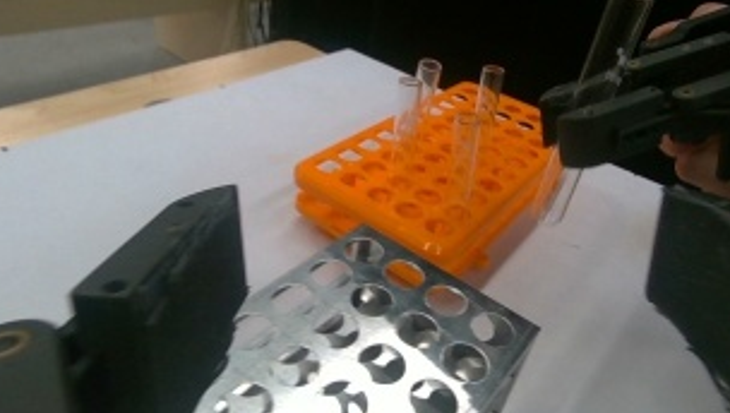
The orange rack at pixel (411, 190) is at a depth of 34.1 cm.
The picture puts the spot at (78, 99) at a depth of 52.4 cm.
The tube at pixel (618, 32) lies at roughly 18.3 cm from the camera.
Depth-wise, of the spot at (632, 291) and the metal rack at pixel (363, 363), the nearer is the metal rack at pixel (363, 363).
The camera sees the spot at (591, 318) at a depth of 33.4 cm.
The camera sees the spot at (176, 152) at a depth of 43.2 cm.
